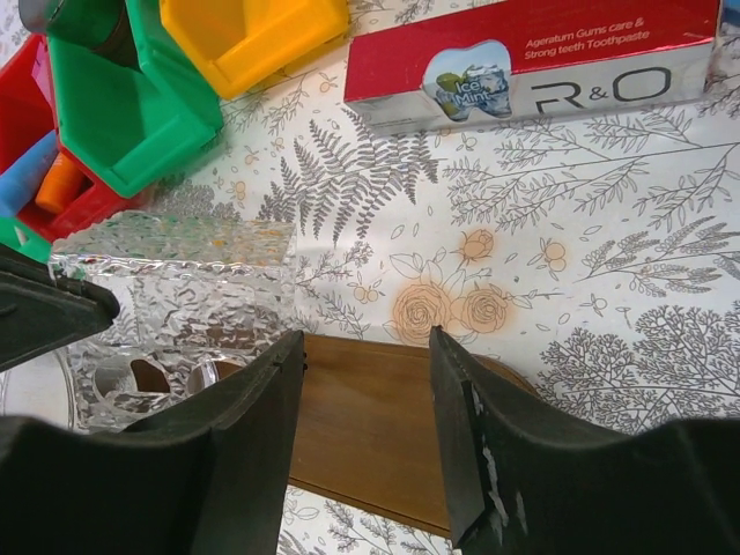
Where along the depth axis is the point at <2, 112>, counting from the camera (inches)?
18.1
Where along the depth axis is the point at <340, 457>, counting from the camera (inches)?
11.2
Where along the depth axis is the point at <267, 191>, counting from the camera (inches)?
14.4
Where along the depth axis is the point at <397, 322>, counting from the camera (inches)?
11.8
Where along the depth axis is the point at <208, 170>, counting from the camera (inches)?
15.9
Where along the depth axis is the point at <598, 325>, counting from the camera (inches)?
9.4
